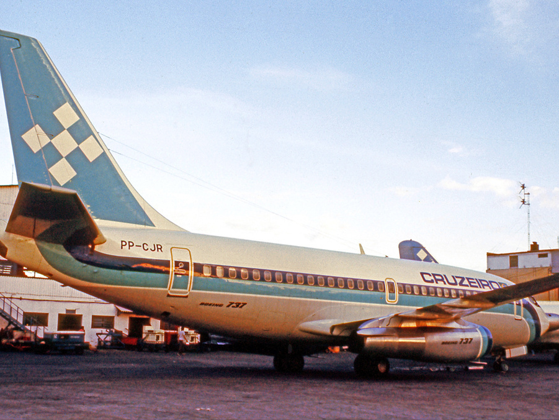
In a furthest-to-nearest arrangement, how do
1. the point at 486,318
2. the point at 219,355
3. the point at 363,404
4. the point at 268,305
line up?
the point at 219,355
the point at 486,318
the point at 268,305
the point at 363,404

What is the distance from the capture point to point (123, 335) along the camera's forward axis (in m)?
36.8

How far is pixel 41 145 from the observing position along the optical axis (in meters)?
12.9

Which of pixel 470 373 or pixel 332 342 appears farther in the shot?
pixel 470 373

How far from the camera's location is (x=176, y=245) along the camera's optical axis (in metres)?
13.9

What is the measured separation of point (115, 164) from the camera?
14.2m

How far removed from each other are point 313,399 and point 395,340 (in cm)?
445

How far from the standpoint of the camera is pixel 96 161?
13809 millimetres

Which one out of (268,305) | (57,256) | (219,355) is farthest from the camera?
(219,355)

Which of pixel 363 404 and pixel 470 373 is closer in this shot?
pixel 363 404

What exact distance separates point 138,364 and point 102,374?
515 centimetres

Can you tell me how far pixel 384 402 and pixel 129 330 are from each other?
33003mm

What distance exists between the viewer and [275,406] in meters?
9.69

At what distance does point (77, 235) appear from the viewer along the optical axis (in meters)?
12.2

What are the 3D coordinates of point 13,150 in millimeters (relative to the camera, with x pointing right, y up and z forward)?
(-5741, 1291, 12547)

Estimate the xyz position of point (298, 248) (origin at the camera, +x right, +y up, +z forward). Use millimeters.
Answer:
(533, -1110, 16526)

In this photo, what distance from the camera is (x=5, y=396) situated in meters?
9.95

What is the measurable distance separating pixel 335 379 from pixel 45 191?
940 centimetres

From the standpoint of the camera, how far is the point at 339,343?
1589 cm

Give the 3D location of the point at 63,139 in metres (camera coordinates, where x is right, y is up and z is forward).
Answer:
(-4.93, 1.61, 13.26)

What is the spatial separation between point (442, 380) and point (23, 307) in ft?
94.6

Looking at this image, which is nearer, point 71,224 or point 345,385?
point 71,224

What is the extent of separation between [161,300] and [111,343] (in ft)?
82.2
